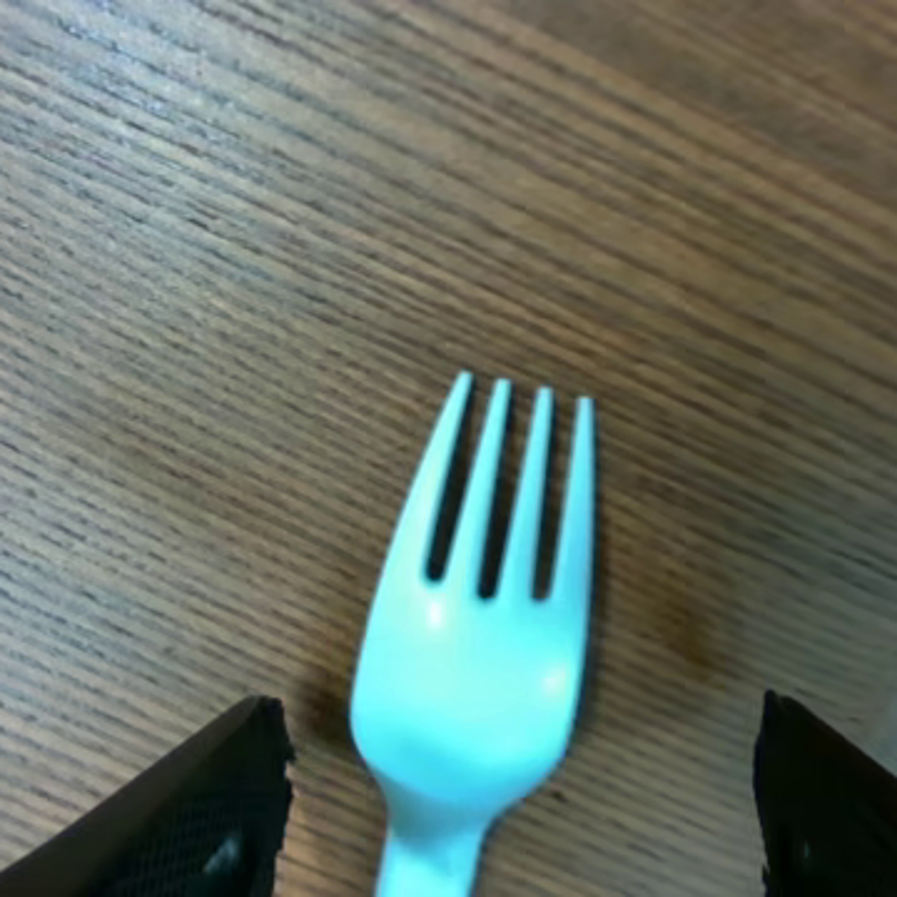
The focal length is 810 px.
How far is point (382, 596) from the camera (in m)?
0.095
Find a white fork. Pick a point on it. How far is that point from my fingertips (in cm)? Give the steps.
Where the fingertips would meet: at (519, 737), depth ≈ 9.5 cm
White fork: at (467, 676), depth ≈ 9.4 cm
Forward = object depth − fingertip depth = 9.4 − 9.5 = -0.1 cm
Right of the fingertips ≈ -0.6 cm
Down from the fingertips ≈ -0.7 cm
Straight-line distance = √(forward² + right² + down²) = √((-0.1)² + (-0.6)² + (-0.7)²) = 0.9 cm
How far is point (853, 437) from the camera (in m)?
0.102
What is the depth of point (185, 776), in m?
0.072
